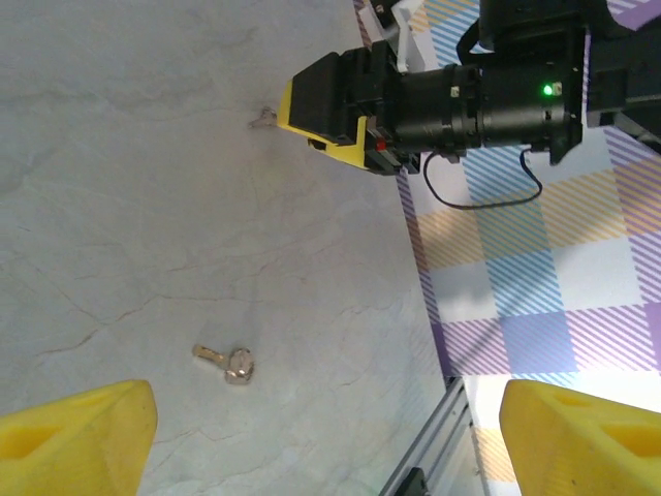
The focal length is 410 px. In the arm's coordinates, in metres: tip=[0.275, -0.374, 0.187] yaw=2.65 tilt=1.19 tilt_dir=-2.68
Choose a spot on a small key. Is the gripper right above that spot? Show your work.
Small key: at (238, 366)
Where the gripper would land: (21, 412)
Gap right in the image ≈ 0.123 m
Gap up in the image ≈ 0.032 m
Image right, in the arm's axes = (cos(yaw), sin(yaw)) = (cos(2.65), sin(2.65)) = (-0.882, 0.472)
Image up, in the arm's axes = (-sin(yaw), cos(yaw)) = (-0.472, -0.882)
Move = gap right * image right + gap up * image up = 0.123 * (-0.882, 0.472) + 0.032 * (-0.472, -0.882) = (-0.124, 0.030) m
New position = tip + move = (0.275, -0.374) + (-0.124, 0.030) = (0.151, -0.344) m
Distance to move = sqrt((-0.124)^2 + 0.030^2) = 0.128 m
Lined up (within 0.02 m)? 0.128 >= 0.02, so no
